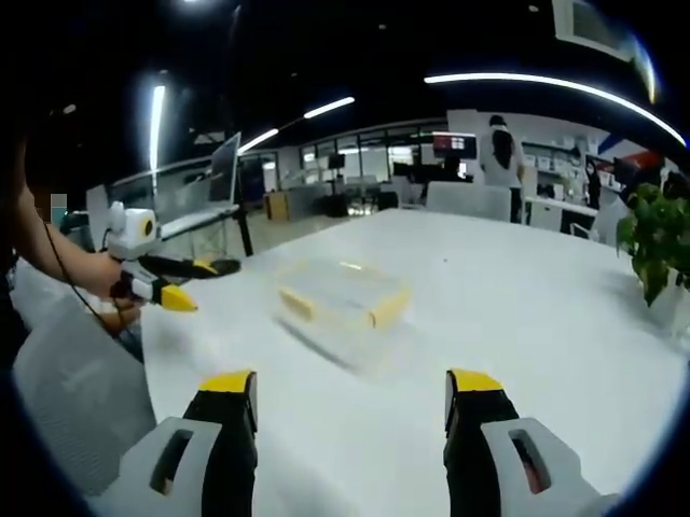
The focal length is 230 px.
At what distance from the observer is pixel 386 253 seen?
0.581 meters

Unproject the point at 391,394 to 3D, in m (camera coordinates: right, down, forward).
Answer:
(0.044, 0.130, 0.203)

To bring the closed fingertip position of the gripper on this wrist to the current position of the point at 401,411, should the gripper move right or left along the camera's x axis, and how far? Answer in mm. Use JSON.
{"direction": "right", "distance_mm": 39}

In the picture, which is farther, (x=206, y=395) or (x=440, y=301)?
(x=440, y=301)

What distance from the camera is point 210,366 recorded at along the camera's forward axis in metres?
0.242

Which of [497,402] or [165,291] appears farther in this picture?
[165,291]

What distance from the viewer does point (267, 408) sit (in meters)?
0.191

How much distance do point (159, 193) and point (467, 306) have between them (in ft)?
19.418

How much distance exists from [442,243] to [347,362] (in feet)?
1.608

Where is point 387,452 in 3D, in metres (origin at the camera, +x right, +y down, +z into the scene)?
(0.032, 0.156, 0.142)

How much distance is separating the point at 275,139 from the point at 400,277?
5729 millimetres

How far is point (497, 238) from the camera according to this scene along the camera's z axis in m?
0.636

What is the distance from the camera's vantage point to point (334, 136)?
16.563 ft

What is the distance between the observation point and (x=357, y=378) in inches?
8.97

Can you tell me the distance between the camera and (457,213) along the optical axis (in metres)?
1.047

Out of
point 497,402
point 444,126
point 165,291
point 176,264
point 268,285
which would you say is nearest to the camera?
point 497,402

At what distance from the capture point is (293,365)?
0.825ft

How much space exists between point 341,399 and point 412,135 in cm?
588.1

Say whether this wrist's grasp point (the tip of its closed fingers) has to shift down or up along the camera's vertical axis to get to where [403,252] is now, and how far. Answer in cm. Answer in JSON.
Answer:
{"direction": "up", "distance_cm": 9.1}

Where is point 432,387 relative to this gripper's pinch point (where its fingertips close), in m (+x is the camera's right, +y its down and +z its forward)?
(0.076, 0.071, 0.076)

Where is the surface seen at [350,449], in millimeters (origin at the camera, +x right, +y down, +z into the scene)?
(2, 157, 149)

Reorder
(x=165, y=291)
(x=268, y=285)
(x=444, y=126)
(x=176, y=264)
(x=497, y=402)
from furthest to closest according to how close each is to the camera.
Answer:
1. (x=444, y=126)
2. (x=268, y=285)
3. (x=176, y=264)
4. (x=165, y=291)
5. (x=497, y=402)

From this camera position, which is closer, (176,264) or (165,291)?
(165,291)

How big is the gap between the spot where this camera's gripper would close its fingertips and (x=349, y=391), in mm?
114

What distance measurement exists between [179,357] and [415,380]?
32.6cm

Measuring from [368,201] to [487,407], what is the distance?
4962 millimetres

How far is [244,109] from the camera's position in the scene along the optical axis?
11.312ft
